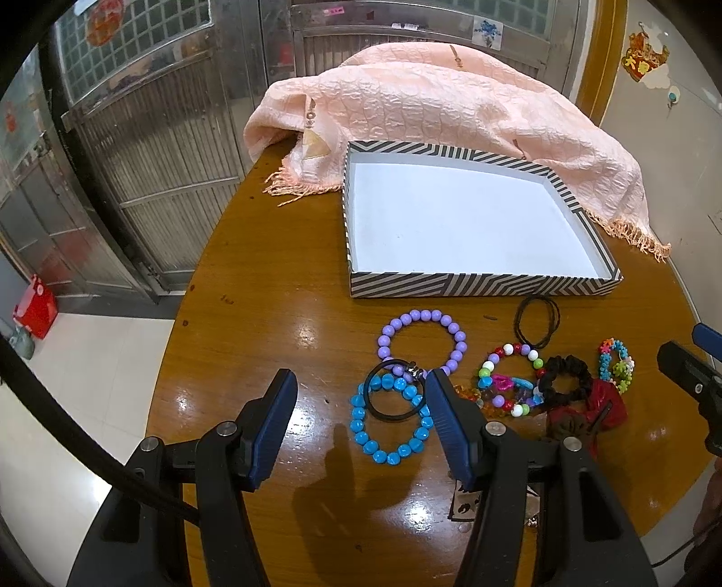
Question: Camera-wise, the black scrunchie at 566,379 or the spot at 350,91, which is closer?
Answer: The black scrunchie at 566,379

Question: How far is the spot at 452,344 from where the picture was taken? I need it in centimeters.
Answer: Approximately 22.0 centimeters

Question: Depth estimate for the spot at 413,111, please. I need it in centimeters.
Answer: Approximately 31.9 centimeters

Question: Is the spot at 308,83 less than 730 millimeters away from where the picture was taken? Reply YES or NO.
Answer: YES

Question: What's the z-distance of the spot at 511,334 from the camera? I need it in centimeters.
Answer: Approximately 22.5 centimeters

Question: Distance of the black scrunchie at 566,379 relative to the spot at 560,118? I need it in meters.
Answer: Approximately 0.442 meters

